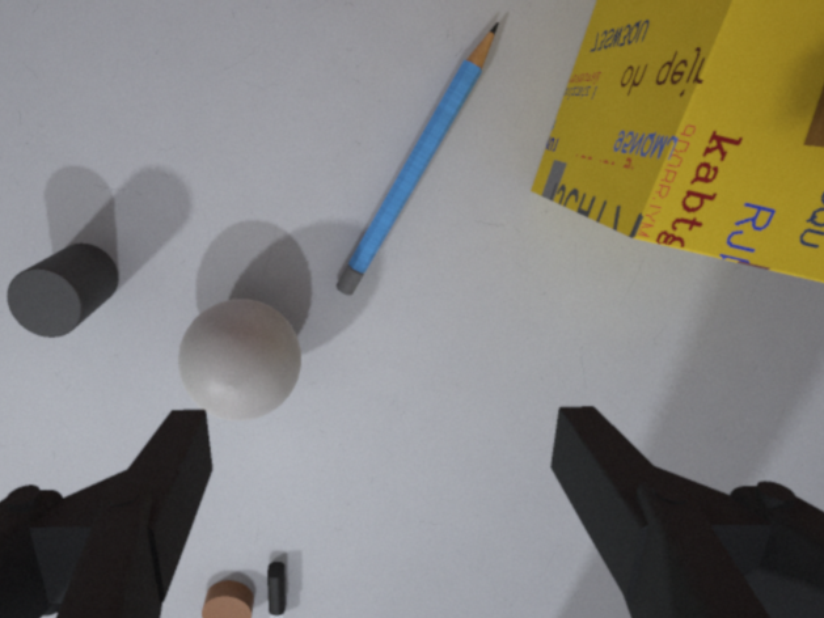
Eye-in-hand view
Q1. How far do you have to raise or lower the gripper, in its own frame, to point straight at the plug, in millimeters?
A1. down: 210

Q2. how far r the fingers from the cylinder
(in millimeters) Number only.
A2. 176

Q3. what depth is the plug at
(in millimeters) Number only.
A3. 334

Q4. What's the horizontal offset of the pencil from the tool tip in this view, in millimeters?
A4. right: 24

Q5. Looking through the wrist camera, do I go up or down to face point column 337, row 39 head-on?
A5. up

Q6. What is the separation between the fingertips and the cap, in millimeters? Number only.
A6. 280

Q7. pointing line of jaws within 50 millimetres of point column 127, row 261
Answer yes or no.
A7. No.

